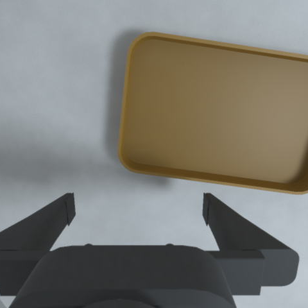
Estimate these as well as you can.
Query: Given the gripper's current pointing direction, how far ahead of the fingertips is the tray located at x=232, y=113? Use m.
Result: 0.032 meters
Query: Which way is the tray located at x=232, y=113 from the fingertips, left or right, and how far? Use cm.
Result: Right by 7.1 centimeters
